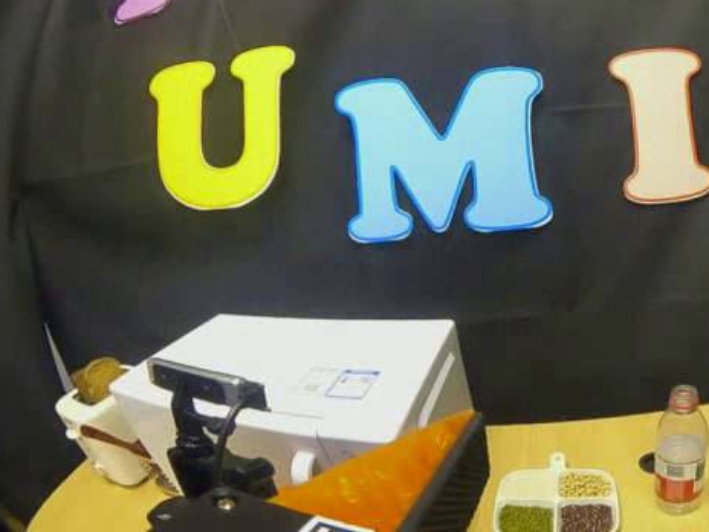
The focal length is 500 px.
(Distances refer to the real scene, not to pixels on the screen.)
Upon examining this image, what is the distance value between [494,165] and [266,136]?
1.355 ft

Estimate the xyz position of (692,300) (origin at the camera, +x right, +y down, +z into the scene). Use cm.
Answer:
(56.8, 8.2, 69.3)

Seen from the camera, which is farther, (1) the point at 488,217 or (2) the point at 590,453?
(1) the point at 488,217

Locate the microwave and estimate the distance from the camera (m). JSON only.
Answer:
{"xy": [321, 386], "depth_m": 0.523}

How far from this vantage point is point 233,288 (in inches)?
37.05

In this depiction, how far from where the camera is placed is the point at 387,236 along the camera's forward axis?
83.3cm

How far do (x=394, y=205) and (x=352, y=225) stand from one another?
0.085 metres

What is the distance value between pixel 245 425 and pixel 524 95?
0.676 m

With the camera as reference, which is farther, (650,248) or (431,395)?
(650,248)

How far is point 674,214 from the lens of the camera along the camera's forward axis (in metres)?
0.679

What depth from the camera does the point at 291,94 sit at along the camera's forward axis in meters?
0.835

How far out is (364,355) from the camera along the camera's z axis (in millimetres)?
593

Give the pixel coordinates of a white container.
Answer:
[98,434]

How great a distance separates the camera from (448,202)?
2.596ft

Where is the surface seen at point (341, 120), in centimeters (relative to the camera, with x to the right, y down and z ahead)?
(-3.6, -27.3, 82.0)

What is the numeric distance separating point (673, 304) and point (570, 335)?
19.3 cm

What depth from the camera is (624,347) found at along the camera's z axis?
0.755 meters

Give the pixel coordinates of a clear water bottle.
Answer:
(680,450)

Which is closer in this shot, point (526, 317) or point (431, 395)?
point (431, 395)

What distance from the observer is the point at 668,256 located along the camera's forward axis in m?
0.696
